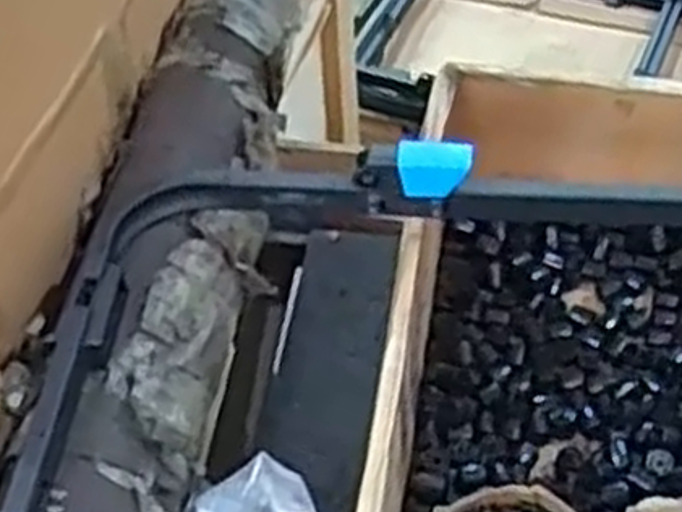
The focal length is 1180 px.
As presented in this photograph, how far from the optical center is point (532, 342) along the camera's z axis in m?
1.027

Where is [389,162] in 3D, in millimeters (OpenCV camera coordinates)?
(36, -67, 863)

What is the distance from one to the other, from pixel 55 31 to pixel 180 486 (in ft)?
1.078

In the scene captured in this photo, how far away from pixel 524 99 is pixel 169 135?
1.002ft

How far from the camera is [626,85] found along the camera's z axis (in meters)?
1.041

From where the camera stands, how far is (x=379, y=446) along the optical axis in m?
0.780

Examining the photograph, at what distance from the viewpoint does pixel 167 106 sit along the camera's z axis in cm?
102.5

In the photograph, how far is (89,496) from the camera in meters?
0.765

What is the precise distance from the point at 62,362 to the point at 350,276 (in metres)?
0.376

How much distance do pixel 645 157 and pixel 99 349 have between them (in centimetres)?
51.8

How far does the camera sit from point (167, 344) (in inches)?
33.21

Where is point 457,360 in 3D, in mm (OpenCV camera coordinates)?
(101, 90, 1013)

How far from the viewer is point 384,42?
7.229 ft

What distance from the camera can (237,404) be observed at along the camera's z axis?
1.108 metres

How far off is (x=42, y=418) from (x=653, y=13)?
1779 mm

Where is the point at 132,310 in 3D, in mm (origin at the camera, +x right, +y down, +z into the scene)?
(-145, 39, 846)

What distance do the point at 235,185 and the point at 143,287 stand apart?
109 millimetres

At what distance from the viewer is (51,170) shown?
89.4 cm
